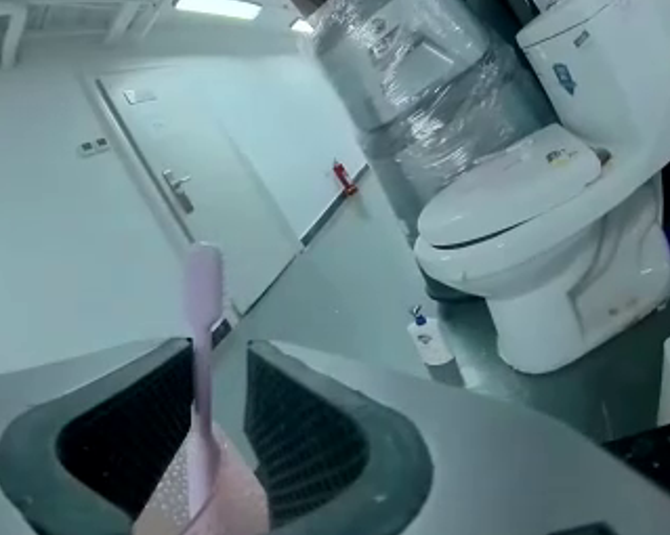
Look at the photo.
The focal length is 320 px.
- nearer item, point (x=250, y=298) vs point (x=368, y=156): point (x=368, y=156)
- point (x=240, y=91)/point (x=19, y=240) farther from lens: point (x=240, y=91)
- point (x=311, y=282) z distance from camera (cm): 275
